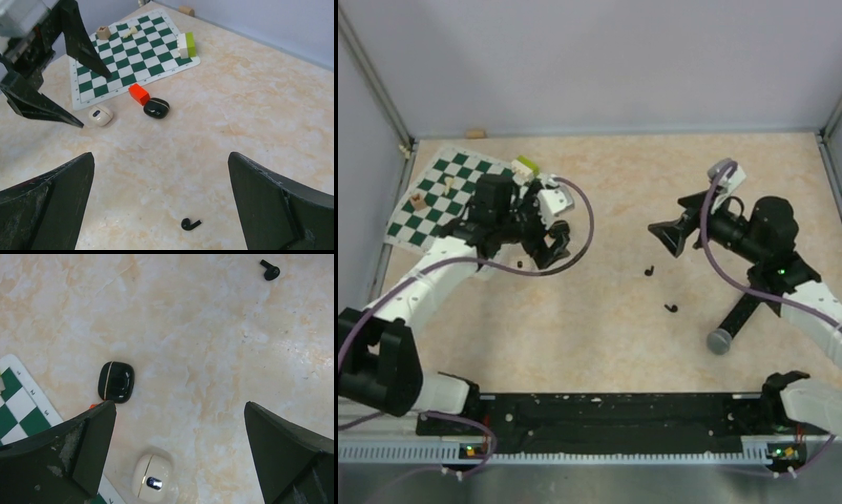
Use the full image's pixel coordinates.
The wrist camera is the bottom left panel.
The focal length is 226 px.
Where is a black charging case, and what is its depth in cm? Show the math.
Location: (115, 381)
Opposite edges: (99, 378), (133, 386)
Apparent size = sqrt((133 - 99)**2 + (386 - 378)**2) = 35 px
Physical size ~ 4.4 cm
Distance = focal length * physical size / apparent size = 226 * 4.4 / 35 = 28.4 cm
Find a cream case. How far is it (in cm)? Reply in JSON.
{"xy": [152, 477], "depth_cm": 26.3}
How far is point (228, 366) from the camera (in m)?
0.286
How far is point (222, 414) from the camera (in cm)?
28.2
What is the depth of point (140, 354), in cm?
30.3
